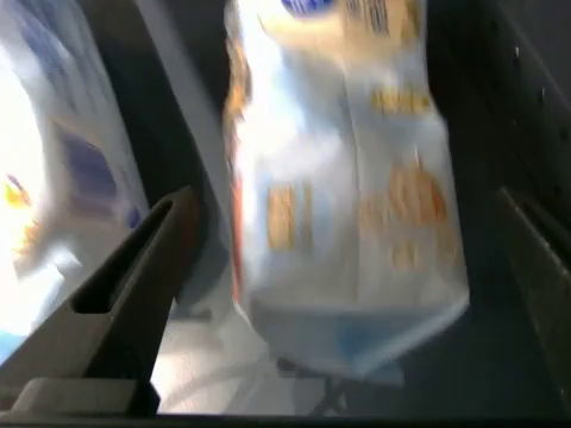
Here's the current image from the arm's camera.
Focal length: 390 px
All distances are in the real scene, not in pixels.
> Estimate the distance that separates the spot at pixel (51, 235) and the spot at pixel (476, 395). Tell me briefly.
My estimate is 215 millimeters.
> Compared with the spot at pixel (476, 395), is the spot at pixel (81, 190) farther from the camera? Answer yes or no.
No.
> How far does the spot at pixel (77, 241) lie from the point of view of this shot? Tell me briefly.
The camera is 116 millimeters from the spot at pixel (77, 241).
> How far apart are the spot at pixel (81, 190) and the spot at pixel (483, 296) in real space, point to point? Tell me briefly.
I'd say 206 millimeters.
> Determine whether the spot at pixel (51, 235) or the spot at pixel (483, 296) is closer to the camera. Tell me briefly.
Going with the spot at pixel (51, 235).
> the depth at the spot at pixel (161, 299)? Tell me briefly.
About 99 millimeters.
